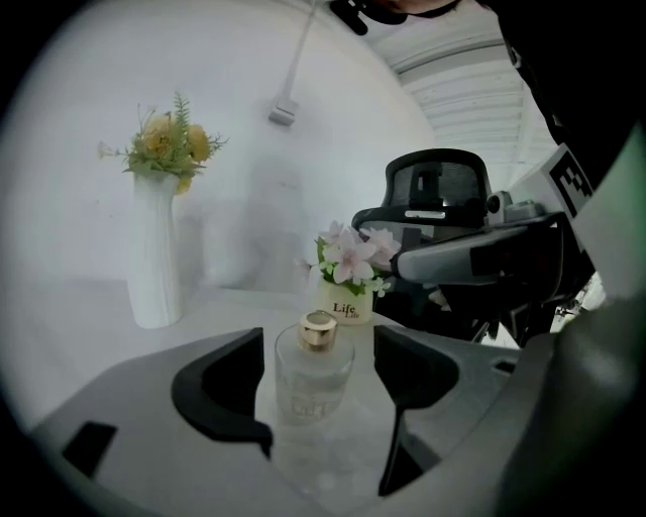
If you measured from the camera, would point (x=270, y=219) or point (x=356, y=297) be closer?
Point (x=356, y=297).
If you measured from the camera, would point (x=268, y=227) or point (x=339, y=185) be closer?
Point (x=268, y=227).
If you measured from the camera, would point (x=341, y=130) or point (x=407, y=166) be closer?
Point (x=407, y=166).
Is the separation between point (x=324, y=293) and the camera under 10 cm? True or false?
False.
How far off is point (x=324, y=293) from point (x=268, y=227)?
Approximately 33.2 cm.
